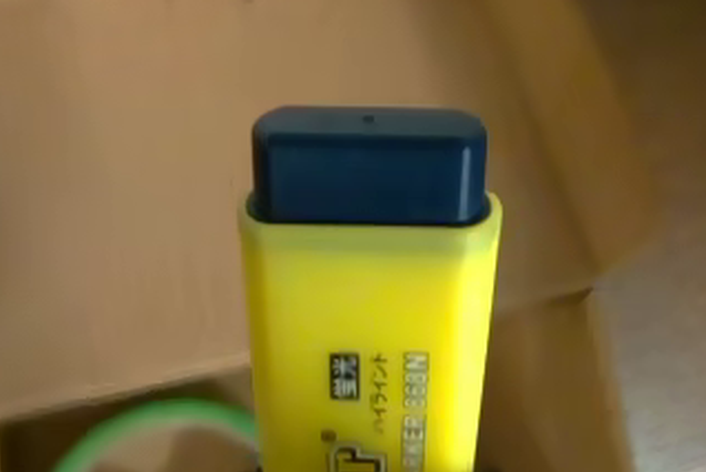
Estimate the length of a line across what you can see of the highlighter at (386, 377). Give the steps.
Actual size ≈ 2.5 cm
Edges: (253, 377), (481, 377)
Size in pixels = 481 − 253 = 228 px
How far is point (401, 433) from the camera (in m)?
0.079
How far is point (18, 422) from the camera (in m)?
0.261
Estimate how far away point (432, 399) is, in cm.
7.7
